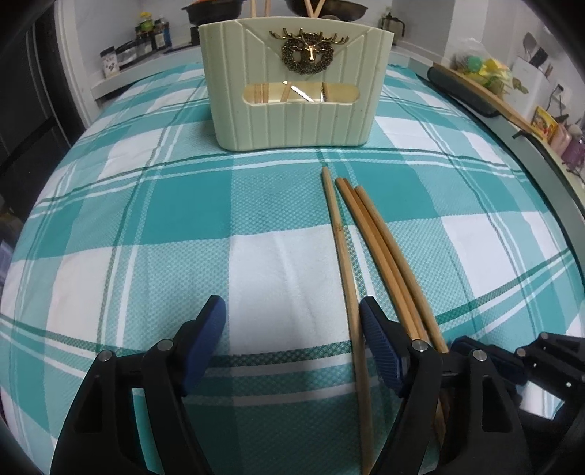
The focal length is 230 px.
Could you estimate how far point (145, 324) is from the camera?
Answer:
4.3 inches
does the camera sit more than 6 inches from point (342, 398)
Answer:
no
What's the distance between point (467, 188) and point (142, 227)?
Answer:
12.3 inches
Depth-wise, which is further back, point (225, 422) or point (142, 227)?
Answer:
point (142, 227)
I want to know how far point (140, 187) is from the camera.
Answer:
6.7 inches
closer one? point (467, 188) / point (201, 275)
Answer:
point (201, 275)
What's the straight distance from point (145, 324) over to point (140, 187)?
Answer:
5.0 inches
